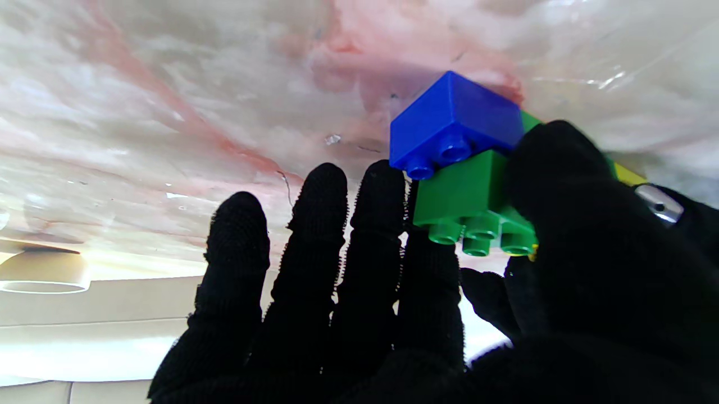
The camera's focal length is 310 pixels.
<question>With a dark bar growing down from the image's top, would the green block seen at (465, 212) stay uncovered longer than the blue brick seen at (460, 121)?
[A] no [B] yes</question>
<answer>[B] yes</answer>
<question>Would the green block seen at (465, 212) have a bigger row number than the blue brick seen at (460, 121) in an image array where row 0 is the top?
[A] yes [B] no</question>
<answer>[A] yes</answer>
